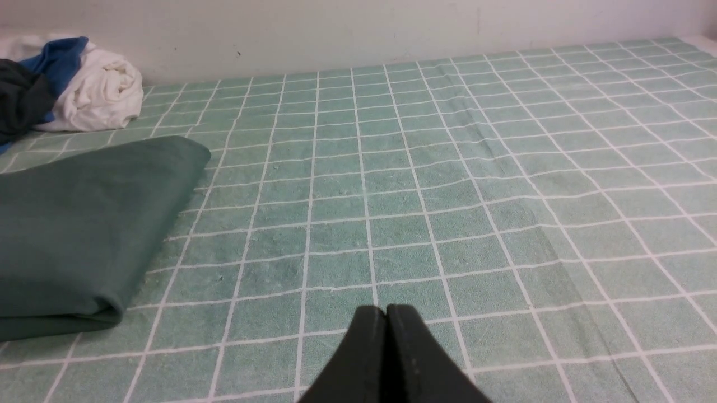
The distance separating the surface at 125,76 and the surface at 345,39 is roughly 12.2 in.
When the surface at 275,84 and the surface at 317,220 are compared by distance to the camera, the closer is the surface at 317,220.
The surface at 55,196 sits 15.6 in from the camera.
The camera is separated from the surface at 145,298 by 14.0 in.
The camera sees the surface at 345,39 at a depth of 29.2 in.
